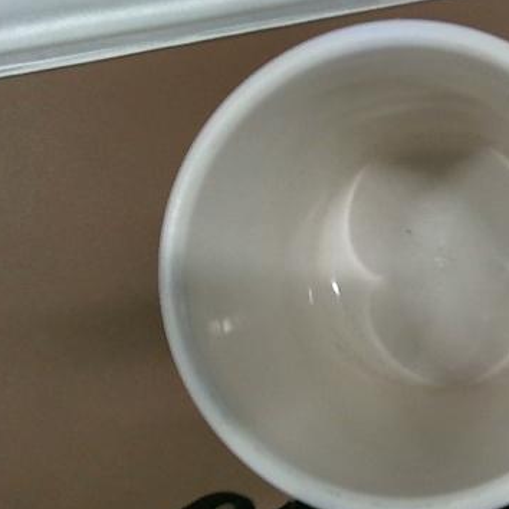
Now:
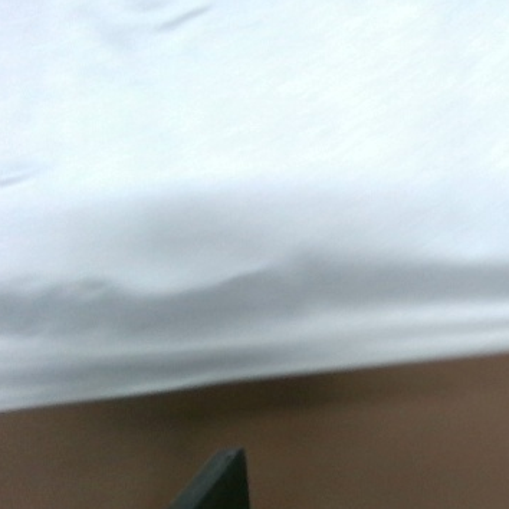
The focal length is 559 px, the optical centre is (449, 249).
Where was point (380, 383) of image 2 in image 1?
out of view
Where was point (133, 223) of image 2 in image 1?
out of view
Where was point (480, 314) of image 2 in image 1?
out of view
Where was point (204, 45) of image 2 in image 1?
out of view
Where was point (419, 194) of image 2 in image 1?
out of view
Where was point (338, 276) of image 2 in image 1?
out of view
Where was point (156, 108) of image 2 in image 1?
out of view
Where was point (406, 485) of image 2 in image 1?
out of view
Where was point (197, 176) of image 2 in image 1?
out of view
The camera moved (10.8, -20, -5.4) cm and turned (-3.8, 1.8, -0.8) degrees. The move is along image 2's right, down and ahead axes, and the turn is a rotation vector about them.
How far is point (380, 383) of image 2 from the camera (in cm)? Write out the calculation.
In image 1: out of view, so can't triangulate
Estimated depth ≈ 29.4 cm
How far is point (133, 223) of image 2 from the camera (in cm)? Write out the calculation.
In image 1: out of view, so can't triangulate
Estimated depth ≈ 27.5 cm
